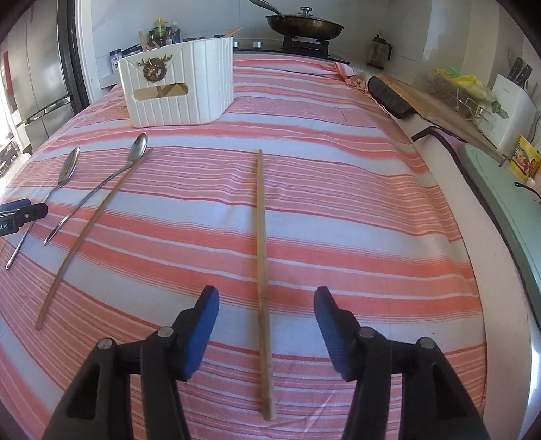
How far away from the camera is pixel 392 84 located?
0.346 m

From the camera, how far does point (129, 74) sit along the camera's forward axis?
20.8 cm

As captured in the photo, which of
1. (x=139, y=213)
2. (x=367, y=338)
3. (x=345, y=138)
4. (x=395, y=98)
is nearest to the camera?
(x=367, y=338)

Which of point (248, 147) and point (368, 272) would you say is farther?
point (248, 147)

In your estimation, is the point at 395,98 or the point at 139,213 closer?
the point at 139,213

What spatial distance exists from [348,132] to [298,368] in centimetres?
28.9

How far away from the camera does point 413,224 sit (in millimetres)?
176

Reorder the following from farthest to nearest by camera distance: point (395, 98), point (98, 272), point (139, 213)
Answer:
point (395, 98), point (139, 213), point (98, 272)

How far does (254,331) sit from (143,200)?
5.98 inches

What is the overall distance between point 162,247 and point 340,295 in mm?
133

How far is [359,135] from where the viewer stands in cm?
27.3

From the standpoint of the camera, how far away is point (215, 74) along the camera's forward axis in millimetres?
239

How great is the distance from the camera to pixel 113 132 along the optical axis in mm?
274

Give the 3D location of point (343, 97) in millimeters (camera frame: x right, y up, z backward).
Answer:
(162, 274, -407)

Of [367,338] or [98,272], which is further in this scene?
[98,272]

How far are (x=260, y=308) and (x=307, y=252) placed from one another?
0.053 m

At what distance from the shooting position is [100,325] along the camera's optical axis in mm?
100

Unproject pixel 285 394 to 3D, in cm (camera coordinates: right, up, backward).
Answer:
(0.9, -9.5, -9.0)

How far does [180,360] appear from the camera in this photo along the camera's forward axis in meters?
0.060

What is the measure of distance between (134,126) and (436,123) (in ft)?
1.550

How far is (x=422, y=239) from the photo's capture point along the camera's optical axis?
0.535 feet

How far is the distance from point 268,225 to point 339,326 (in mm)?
101

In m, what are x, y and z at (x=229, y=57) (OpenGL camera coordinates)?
(-0.061, 0.255, -0.264)
